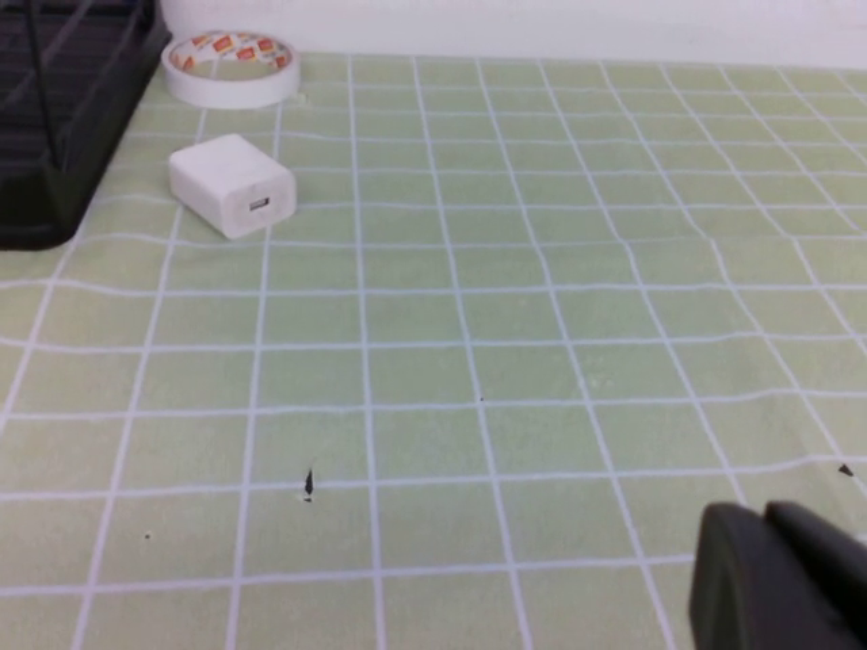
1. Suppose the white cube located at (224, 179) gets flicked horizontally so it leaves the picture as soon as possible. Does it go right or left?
left
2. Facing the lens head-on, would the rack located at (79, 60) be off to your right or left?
right
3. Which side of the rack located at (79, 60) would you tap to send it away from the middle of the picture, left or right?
right
